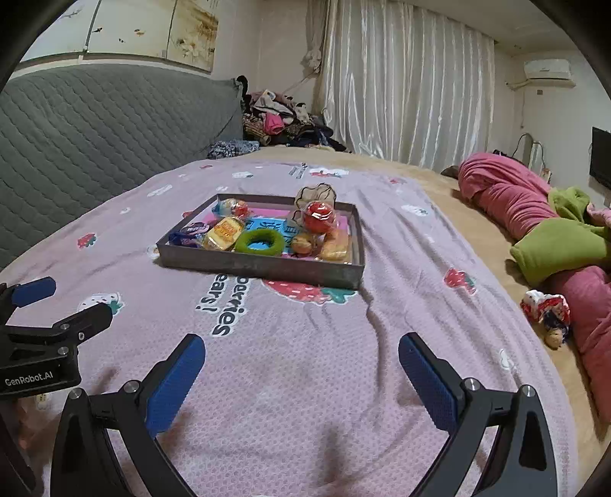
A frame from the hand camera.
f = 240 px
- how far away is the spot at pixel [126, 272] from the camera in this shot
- 11.1 inches.
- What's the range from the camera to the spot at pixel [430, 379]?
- 2.9 inches.
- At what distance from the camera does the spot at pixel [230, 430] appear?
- 5.1 inches.
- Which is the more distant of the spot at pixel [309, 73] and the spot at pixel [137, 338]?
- The spot at pixel [309, 73].
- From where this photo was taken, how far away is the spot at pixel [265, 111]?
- 64.4 inches.
